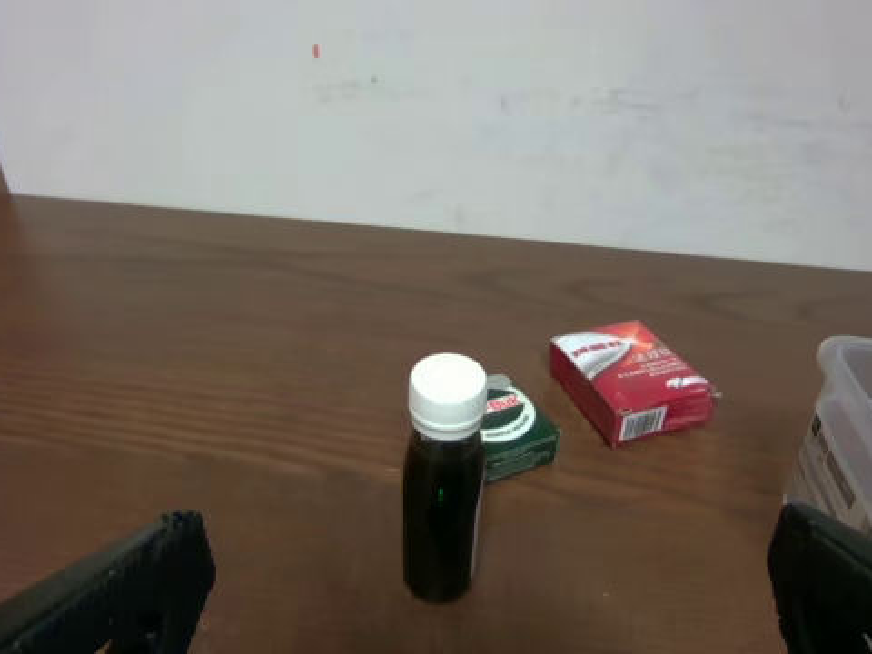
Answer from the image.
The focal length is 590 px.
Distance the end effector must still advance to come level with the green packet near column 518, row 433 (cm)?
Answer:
It's 19.4cm.
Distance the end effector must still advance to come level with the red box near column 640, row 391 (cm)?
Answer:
It's 22.9cm.
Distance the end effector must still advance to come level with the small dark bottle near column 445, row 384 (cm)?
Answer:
It's 11.3cm.
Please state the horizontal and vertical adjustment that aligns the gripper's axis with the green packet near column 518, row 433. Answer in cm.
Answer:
Move the gripper 2.4cm right and 12.2cm down.
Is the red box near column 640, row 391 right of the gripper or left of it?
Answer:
right
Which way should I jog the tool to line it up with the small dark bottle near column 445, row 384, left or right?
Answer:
Left, no doubt.
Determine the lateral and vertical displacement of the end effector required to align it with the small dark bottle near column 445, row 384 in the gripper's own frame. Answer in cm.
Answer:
Shift 1.0cm left and 4.1cm down.
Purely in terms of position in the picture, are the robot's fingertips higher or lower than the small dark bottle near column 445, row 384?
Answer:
The robot's fingertips are lower in the picture.
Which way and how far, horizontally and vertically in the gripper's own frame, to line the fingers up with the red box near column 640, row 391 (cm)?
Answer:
The gripper should go 9.8cm right and 11.7cm down.
